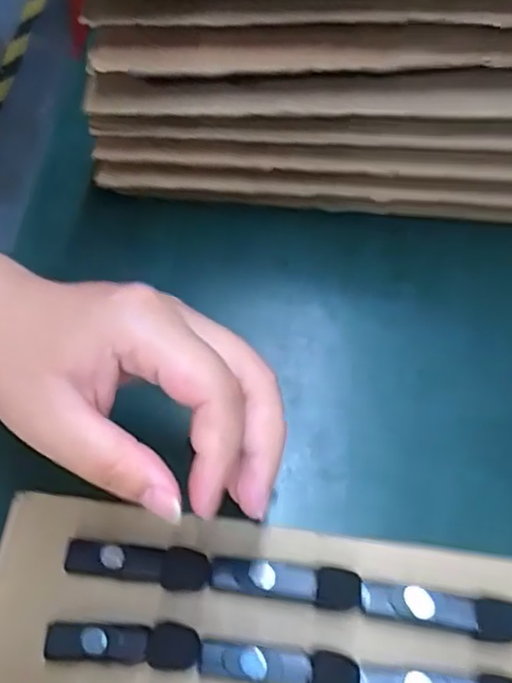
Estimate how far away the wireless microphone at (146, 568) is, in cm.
29.1
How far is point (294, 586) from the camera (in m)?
0.274
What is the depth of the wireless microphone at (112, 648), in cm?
27.5
